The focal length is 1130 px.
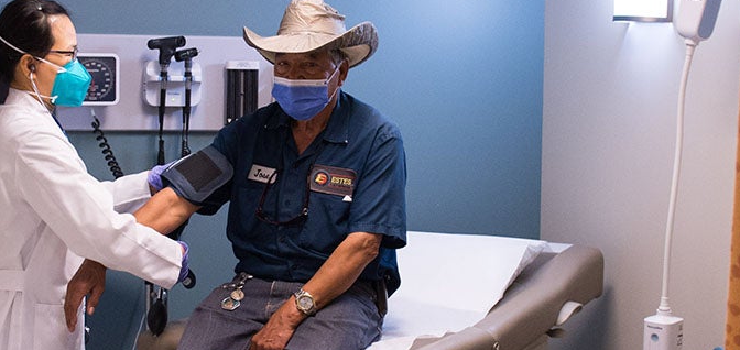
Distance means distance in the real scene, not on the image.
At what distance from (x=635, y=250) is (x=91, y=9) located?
6.15 feet

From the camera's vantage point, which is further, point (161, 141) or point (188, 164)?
point (161, 141)

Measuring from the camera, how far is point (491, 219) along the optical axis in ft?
13.3

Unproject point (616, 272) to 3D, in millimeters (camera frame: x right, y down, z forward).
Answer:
(767, 304, 3590)

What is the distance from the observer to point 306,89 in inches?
113

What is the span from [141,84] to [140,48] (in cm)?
11

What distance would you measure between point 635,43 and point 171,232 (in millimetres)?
1519

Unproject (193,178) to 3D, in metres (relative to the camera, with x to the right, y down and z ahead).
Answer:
(-0.47, 0.01, 2.94)

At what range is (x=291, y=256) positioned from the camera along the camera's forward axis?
291 centimetres

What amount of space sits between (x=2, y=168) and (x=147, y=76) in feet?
3.58

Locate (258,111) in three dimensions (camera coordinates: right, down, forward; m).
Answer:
(-0.30, -0.17, 3.04)

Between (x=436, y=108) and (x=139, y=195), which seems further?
(x=436, y=108)

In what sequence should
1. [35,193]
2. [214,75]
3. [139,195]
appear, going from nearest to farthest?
1. [35,193]
2. [139,195]
3. [214,75]

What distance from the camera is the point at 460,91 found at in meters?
3.97

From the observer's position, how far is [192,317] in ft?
9.41

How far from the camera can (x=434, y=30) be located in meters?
3.91

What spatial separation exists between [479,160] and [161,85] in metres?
1.16

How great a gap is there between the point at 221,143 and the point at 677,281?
134cm

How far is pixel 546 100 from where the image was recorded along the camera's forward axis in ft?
13.2

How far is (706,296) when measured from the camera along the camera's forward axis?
3.11 m

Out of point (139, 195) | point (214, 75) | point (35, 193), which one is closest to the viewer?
point (35, 193)

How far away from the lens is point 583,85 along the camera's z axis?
3763 mm

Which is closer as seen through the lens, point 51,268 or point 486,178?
point 51,268
